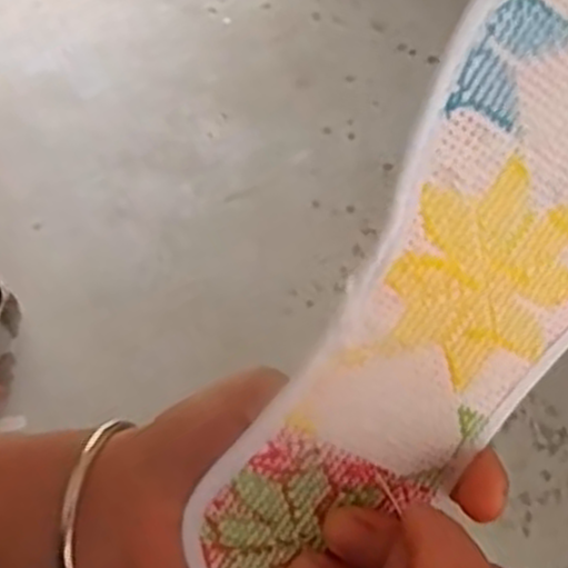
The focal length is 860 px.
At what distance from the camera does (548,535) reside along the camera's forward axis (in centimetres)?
133.9

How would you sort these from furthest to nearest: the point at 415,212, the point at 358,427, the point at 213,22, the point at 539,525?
the point at 213,22 → the point at 539,525 → the point at 358,427 → the point at 415,212

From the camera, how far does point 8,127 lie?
1.764 metres

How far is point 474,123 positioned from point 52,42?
1.827 m

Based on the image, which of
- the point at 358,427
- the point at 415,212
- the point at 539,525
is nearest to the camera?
the point at 415,212

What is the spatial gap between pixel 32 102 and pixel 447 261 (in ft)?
5.546

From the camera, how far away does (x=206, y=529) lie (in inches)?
9.86

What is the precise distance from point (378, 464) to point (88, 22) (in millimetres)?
1839

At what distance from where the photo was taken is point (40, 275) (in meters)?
1.671

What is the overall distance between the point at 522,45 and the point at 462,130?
0.077 feet

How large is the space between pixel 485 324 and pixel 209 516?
97 mm

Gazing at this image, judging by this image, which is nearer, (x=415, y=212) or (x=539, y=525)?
(x=415, y=212)

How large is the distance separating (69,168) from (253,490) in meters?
1.562

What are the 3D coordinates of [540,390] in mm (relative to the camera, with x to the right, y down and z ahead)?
(464, 192, 1499)

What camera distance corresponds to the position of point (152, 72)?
1.869 m

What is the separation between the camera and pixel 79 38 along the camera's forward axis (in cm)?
190.2

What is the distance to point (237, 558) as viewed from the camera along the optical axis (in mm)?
253

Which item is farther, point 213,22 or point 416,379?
point 213,22

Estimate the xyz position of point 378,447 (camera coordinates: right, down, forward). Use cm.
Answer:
(2.7, 4.6, 23.9)

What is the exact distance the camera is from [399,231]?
213 mm

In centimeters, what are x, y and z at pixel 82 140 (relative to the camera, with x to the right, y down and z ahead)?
(-37.6, -26.9, 176.6)

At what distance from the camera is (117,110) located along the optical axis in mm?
1822
